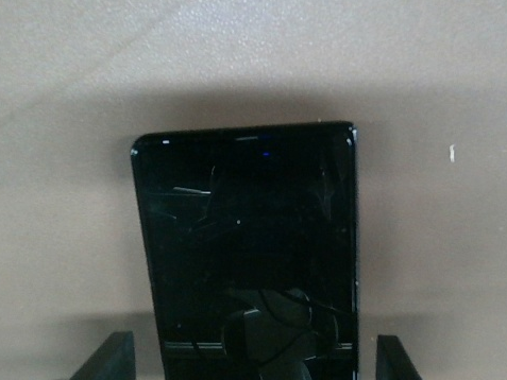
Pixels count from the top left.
For this image, determine the depth of the phone @ x=247, y=246. Round it.
Around 13 cm.
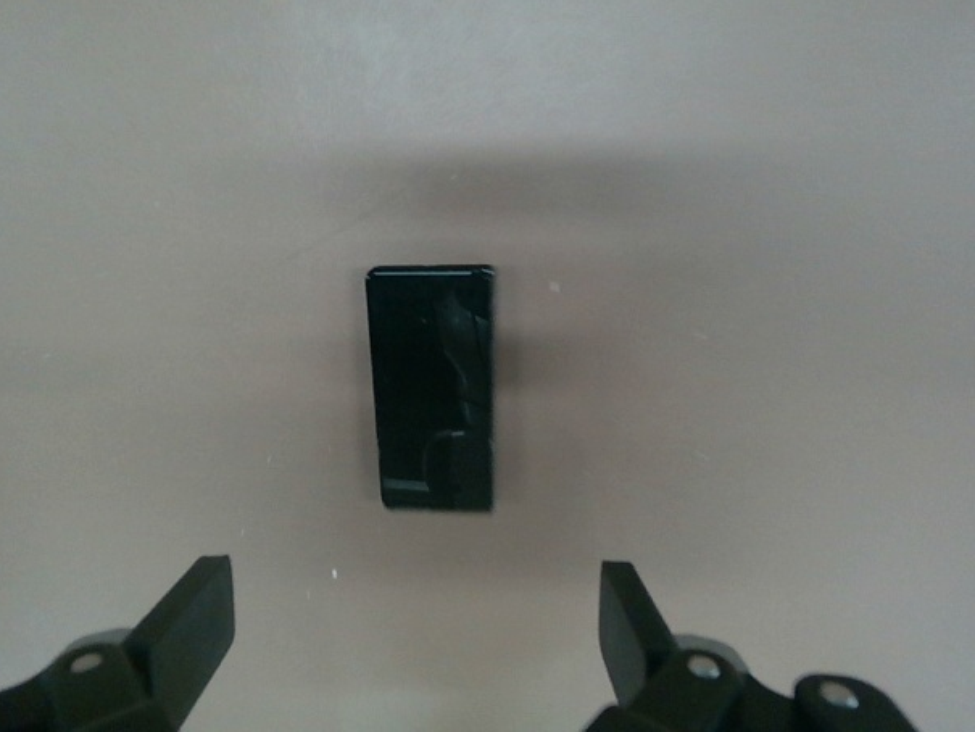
For this image, determine the depth of the phone @ x=432, y=386. Round it.
Around 37 cm.
